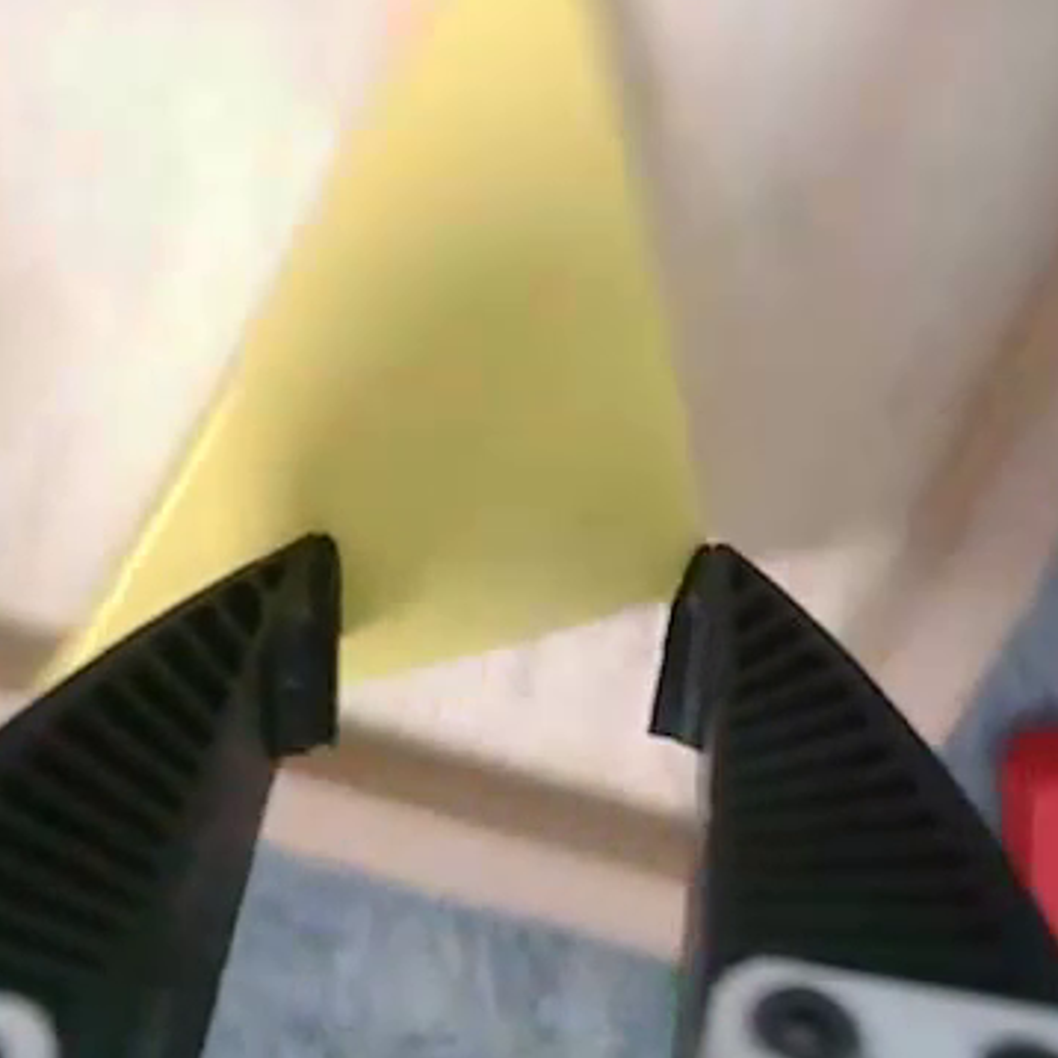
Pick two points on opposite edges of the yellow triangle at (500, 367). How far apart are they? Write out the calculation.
Actual size ~ 4.3 cm
Endpoints: (289, 251), (692, 474)
Size in pixels = sqrt((692 - 289)**2 + (474 - 251)**2) = 461 px
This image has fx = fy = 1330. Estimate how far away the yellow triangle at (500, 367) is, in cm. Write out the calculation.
Depth = focal length * actual size / size in pixels = 1330 * 4.3 / 461 = 12.4 cm
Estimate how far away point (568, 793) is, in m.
0.141
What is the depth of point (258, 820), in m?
0.111
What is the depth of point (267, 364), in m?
0.120
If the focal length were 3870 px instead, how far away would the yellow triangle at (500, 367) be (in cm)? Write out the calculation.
Depth = focal length * actual size / size in pixels = 3870 * 4.3 / 461 = 36.1 cm
